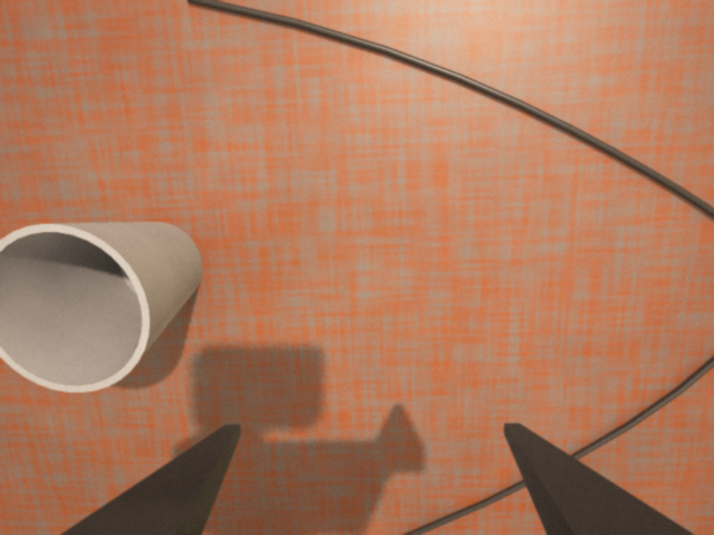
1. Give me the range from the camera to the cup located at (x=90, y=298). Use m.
around 0.242 m
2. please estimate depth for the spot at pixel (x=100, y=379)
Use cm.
around 19.5 cm
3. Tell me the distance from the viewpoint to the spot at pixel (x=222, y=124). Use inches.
around 9.8 in
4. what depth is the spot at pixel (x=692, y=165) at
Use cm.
around 24.4 cm
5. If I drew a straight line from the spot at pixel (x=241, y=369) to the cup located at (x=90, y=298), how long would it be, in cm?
around 9.2 cm
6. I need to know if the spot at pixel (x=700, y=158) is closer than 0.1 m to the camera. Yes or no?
no
